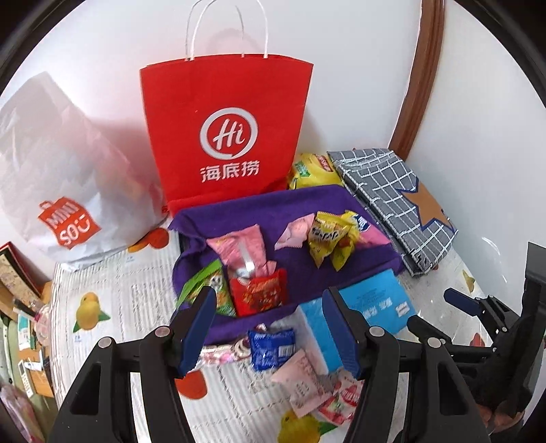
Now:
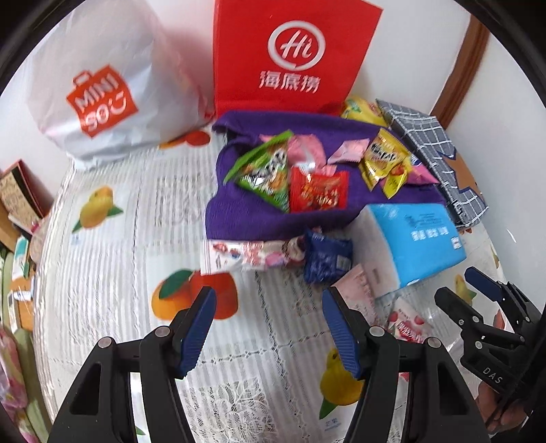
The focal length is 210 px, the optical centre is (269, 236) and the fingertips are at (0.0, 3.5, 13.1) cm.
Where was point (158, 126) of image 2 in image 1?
[122, 236]
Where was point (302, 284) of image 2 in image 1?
[253, 369]
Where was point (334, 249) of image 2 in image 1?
[275, 344]
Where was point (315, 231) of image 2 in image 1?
[258, 330]
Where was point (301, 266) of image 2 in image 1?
[250, 359]
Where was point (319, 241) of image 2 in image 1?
[261, 339]
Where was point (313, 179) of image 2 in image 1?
[251, 287]
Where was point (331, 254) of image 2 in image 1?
[272, 348]
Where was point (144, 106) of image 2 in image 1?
[105, 225]
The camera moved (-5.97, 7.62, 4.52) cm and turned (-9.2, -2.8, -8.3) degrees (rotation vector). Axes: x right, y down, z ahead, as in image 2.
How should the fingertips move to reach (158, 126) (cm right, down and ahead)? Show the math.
Match in image 1: (122, 236)
Lens distortion: too large to triangulate
Estimated depth ≈ 23.5 cm
Right of the camera ≈ -15.6 cm
Down from the camera ≈ -15.5 cm
Offset = (right, down, depth) - fingertips = (-15.6, -15.5, 23.5) - (0.0, 3.5, 13.1) = (-15.6, -19.0, 10.4) cm
Between the fingers? no
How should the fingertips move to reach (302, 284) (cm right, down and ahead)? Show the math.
Match in image 1: (253, 369)
Lens distortion: too large to triangulate
Estimated depth ≈ 19.9 cm
Right of the camera = (x - centre x) · depth / focal length = (302 - 269) · 19.9 / 210 = 3.1 cm
Down from the camera = (y - centre y) · depth / focal length = (284 - 236) · 19.9 / 210 = 4.5 cm
Offset = (right, down, depth) - fingertips = (3.1, 4.5, 19.9) - (0.0, 3.5, 13.1) = (3.1, 1.0, 6.8) cm
Between the fingers? no
